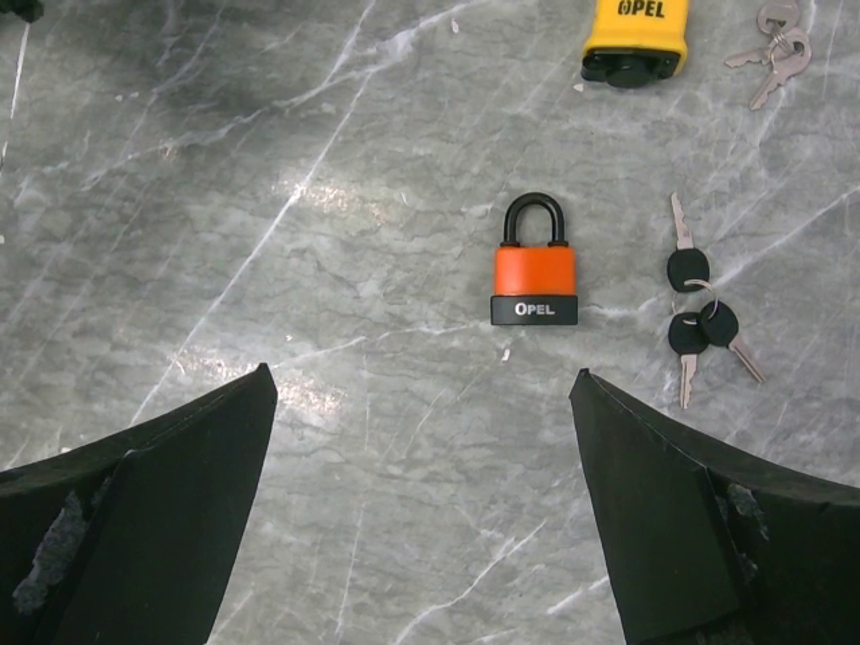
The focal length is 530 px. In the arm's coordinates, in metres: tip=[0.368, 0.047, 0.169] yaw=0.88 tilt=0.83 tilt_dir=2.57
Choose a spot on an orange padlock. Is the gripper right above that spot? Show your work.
Orange padlock: at (535, 276)
Where the gripper would land: (468, 338)
Error right in the picture ≈ 0.036 m
Error up in the picture ≈ 0.035 m
Picture right, in the arm's axes = (cos(yaw), sin(yaw)) = (cos(0.88), sin(0.88)) = (0.637, 0.771)
Picture up, in the arm's axes = (-sin(yaw), cos(yaw)) = (-0.771, 0.637)
Move = error right · picture right + error up · picture up = 0.036 · (0.637, 0.771) + 0.035 · (-0.771, 0.637) = (-0.004, 0.050) m
Goal = tip + move = (0.368, 0.047) + (-0.004, 0.050) = (0.364, 0.097) m
Distance to move = √((-0.004)² + 0.050²) = 0.050 m
Lined up (within 0.02 m)? 0.050 ≥ 0.02, so no
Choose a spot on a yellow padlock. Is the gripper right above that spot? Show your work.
Yellow padlock: at (637, 46)
Where the gripper would land: (468, 338)
Error right in the picture ≈ 0.084 m
Error up in the picture ≈ 0.146 m
Picture right, in the arm's axes = (cos(yaw), sin(yaw)) = (cos(0.88), sin(0.88)) = (0.637, 0.771)
Picture up, in the arm's axes = (-sin(yaw), cos(yaw)) = (-0.771, 0.637)
Move = error right · picture right + error up · picture up = 0.084 · (0.637, 0.771) + 0.146 · (-0.771, 0.637) = (-0.059, 0.158) m
Goal = tip + move = (0.368, 0.047) + (-0.059, 0.158) = (0.309, 0.205) m
Distance to move = √((-0.059)² + 0.158²) = 0.169 m
Lined up (within 0.02 m)? 0.169 ≥ 0.02, so no
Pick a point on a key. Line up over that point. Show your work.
Key: at (720, 328)
Where the gripper would land: (468, 338)
Error right in the picture ≈ 0.135 m
Error up in the picture ≈ 0.008 m
Picture right, in the arm's axes = (cos(yaw), sin(yaw)) = (cos(0.88), sin(0.88)) = (0.637, 0.771)
Picture up, in the arm's axes = (-sin(yaw), cos(yaw)) = (-0.771, 0.637)
Move = error right · picture right + error up · picture up = 0.135 · (0.637, 0.771) + 0.008 · (-0.771, 0.637) = (0.080, 0.109) m
Goal = tip + move = (0.368, 0.047) + (0.080, 0.109) = (0.448, 0.156) m
Distance to move = √(0.080² + 0.109²) = 0.135 m
Lined up to begin with (within 0.02 m)? 0.135 ≥ 0.02, so no
